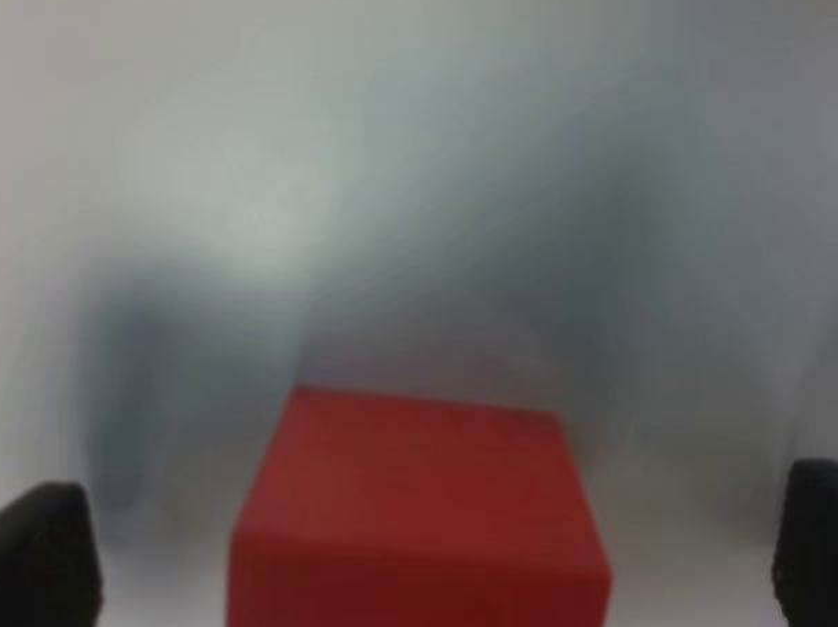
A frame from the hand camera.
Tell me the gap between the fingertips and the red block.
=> 2.8 centimetres.
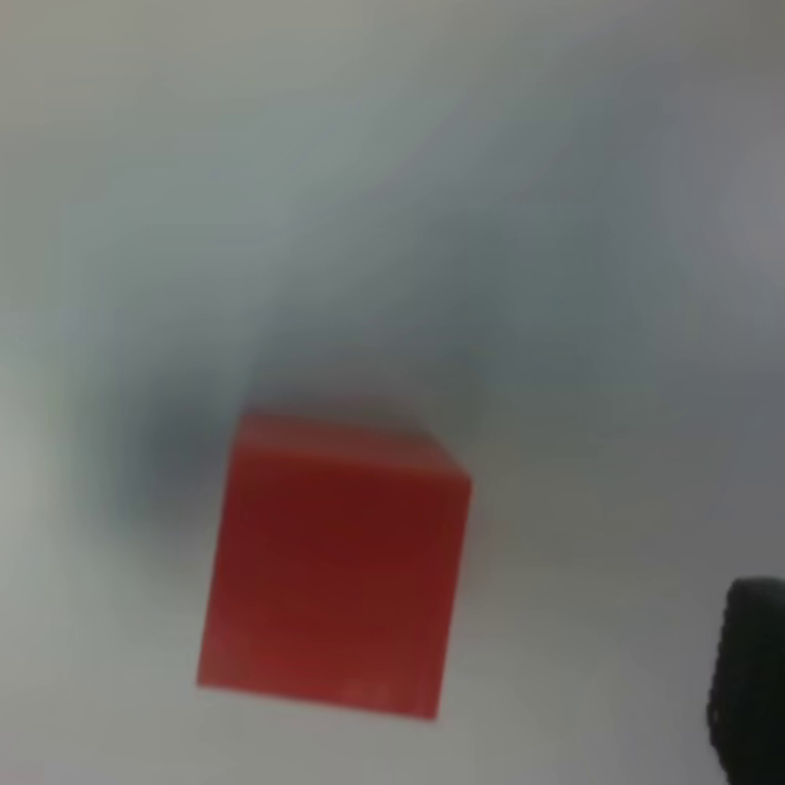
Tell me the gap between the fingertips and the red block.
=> 4.0 centimetres.
